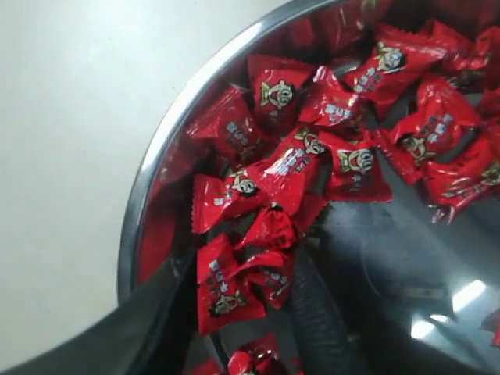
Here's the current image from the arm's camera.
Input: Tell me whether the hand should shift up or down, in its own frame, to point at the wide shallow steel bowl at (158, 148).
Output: up
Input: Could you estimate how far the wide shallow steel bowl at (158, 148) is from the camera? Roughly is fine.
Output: 7 in
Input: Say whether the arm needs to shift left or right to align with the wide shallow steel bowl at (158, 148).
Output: left
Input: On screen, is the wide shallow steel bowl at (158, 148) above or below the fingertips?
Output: above
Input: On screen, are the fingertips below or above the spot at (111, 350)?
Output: above
